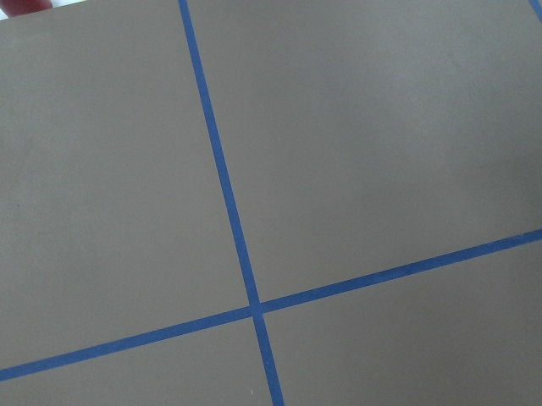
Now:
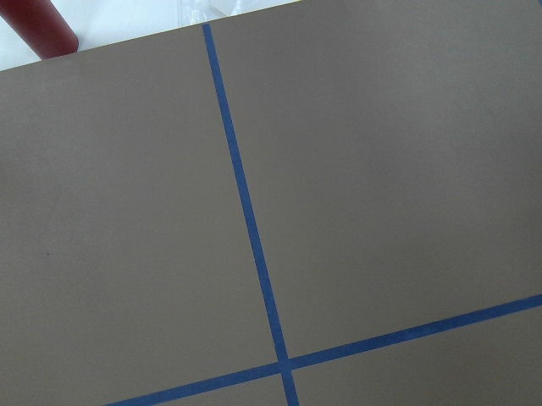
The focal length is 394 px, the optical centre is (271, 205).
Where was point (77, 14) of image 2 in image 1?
out of view
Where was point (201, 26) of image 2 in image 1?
out of view
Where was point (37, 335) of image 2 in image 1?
out of view
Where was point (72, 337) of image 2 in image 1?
out of view
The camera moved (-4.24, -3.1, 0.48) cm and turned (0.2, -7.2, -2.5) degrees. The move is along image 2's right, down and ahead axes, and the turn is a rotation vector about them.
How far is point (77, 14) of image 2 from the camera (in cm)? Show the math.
Match in image 1: out of view, so can't triangulate
Depth ≈ 57.9 cm
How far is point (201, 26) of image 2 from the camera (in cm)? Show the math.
Match in image 1: out of view, so can't triangulate
Depth ≈ 48.5 cm
